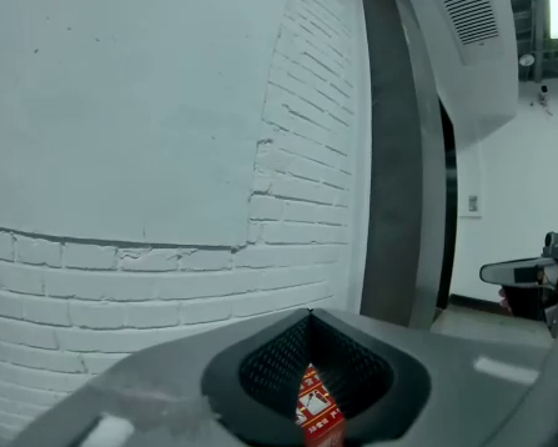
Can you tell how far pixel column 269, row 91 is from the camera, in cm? 43.7 cm
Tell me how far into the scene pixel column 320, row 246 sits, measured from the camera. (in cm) 57.7 cm
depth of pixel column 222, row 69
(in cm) 36.5 cm
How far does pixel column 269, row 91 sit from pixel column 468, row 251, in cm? 289.8 cm
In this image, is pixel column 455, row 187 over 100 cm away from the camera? yep
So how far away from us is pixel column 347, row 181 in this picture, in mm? 621 mm
